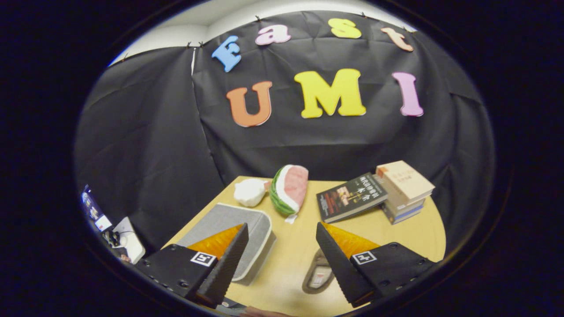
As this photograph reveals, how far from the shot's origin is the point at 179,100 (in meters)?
0.743

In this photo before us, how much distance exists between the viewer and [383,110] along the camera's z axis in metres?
0.576

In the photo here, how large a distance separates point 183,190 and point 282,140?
855 millimetres

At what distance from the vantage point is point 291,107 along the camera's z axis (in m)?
0.737

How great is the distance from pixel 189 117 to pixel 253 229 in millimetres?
1031

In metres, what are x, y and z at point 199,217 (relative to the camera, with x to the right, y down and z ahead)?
(-0.438, 0.326, 0.563)

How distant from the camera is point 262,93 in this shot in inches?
29.36

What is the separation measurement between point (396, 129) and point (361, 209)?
546mm

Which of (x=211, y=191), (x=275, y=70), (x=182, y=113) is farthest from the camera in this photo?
(x=211, y=191)

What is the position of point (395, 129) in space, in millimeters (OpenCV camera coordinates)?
(600, -201, 591)

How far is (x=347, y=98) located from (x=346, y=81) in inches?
4.36

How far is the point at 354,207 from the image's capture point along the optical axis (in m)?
0.439

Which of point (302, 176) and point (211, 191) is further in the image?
point (211, 191)

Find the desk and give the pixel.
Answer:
(396,237)

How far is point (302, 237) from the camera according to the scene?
43.0 centimetres

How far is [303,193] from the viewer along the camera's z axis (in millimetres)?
564

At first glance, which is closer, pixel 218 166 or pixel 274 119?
pixel 274 119

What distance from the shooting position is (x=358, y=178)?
1.779ft
